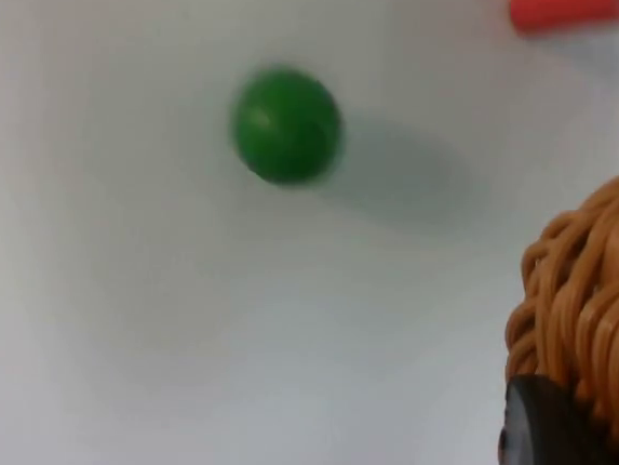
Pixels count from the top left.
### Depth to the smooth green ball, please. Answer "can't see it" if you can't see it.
about 9.9 inches

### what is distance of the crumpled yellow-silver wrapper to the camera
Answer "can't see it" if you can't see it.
can't see it

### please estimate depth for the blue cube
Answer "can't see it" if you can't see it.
can't see it

